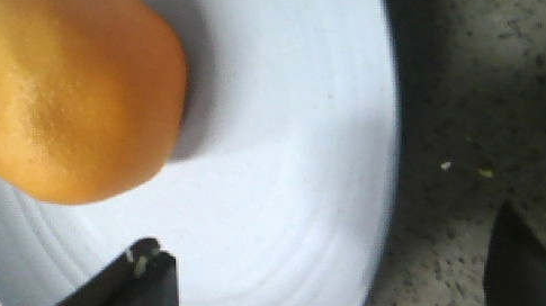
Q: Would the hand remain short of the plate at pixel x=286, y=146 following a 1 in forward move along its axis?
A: Yep.
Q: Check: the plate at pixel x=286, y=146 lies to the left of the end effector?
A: Yep.
